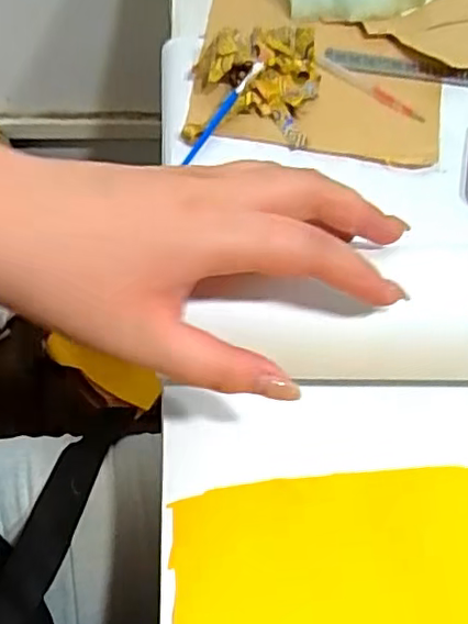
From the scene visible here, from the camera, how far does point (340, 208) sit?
29.0 centimetres

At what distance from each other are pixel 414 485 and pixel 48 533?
24.3 centimetres

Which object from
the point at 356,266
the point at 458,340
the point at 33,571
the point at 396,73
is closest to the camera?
the point at 356,266

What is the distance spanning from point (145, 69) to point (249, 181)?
0.55 m

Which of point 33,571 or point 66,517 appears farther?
point 66,517

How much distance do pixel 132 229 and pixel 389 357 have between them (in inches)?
5.79

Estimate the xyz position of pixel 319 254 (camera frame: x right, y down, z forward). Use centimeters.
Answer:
(3.5, -2.2, 26.3)

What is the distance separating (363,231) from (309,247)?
51 mm

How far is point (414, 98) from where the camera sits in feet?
1.53

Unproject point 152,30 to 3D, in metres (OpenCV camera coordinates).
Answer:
(-0.080, -0.279, 0.730)

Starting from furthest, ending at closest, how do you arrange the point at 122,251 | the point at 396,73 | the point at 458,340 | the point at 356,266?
the point at 396,73 > the point at 458,340 > the point at 356,266 > the point at 122,251

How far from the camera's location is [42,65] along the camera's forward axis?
809 millimetres

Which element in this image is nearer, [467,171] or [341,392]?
[341,392]

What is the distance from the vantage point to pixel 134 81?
787mm

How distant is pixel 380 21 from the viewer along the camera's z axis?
50.0cm

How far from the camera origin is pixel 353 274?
10.63 inches

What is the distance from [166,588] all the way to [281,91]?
1.067 feet

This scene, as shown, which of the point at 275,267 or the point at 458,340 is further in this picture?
the point at 458,340

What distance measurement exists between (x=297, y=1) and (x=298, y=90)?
89 mm

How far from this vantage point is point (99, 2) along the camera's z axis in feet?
2.45

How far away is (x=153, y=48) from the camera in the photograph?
74.9 cm

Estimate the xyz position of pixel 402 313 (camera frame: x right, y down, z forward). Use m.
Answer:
(0.081, 0.002, 0.300)

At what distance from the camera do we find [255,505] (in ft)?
1.02
